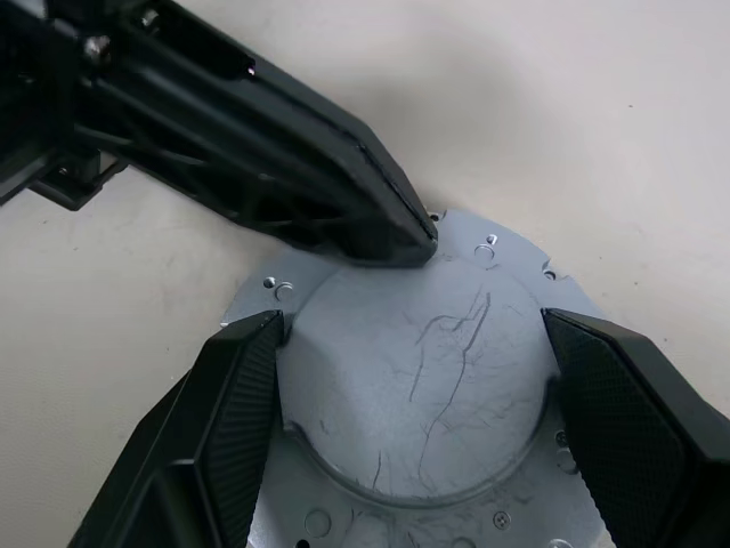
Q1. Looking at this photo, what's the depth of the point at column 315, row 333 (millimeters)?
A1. 96 mm

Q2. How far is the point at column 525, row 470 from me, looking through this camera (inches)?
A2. 3.3 in

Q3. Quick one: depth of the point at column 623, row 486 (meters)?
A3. 0.069 m

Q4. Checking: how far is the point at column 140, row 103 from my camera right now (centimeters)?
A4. 8.2 cm

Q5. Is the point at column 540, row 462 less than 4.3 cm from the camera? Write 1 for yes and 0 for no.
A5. 0

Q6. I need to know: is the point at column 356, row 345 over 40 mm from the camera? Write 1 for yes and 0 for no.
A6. 1

